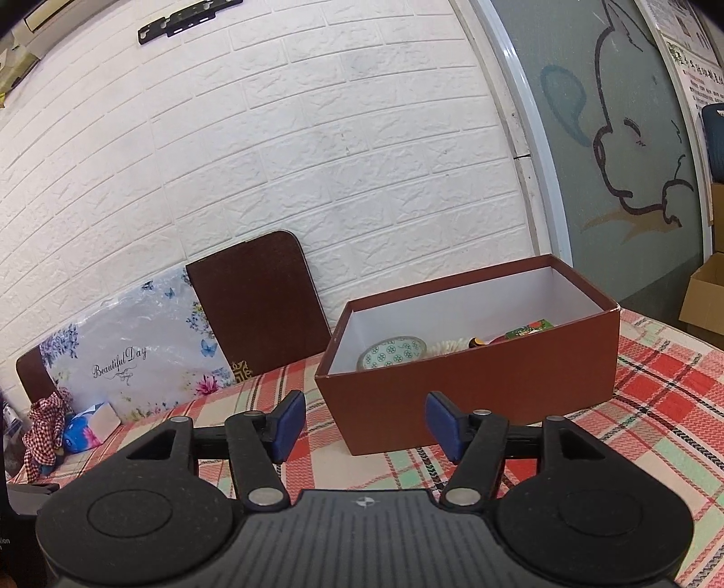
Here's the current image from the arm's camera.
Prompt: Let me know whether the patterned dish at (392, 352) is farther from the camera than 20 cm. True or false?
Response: True

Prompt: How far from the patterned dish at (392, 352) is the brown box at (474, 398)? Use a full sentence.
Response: In the real scene, the brown box at (474, 398) and the patterned dish at (392, 352) are separated by 18.5 cm, point to point.

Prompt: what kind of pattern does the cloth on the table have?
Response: it has a plaid pattern with crossing stripes, mostly red and pale colours.

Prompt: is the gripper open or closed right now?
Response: the gripper is open, with its two fingers spread apart.

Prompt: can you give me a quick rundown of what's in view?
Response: a black gripper is reaching toward a large open box with a few items inside, sitting on a cloth-covered surface. behind it are a white brick-style wall, some dark chair backs and a floral sheet with writing on it. on the right there's a grey panel with a cartoon drawing and some cardboard boxes.

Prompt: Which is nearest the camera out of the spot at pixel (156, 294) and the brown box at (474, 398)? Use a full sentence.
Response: Comparing the spot at pixel (156, 294) and the brown box at (474, 398), the smaller distance from the camera belongs to the brown box at (474, 398).

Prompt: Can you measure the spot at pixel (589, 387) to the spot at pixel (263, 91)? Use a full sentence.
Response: In the real scene, the spot at pixel (589, 387) and the spot at pixel (263, 91) are separated by 67.5 cm, point to point.

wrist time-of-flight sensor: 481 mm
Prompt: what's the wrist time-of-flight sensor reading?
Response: the wrist time-of-flight sensor reads 481 mm.

